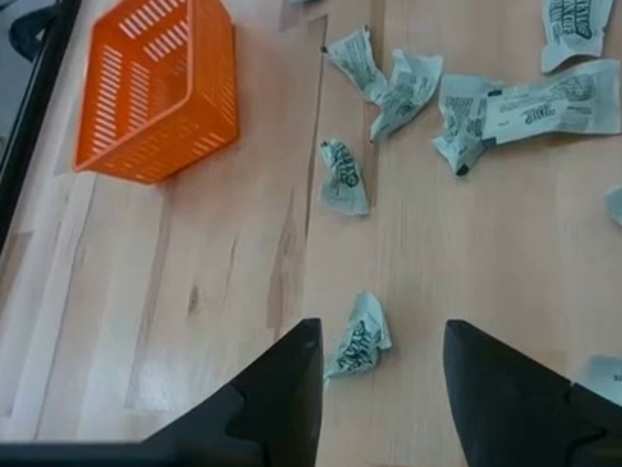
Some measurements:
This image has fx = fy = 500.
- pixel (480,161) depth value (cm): 23.8
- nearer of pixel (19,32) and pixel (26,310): pixel (26,310)
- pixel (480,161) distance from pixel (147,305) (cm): 23.5
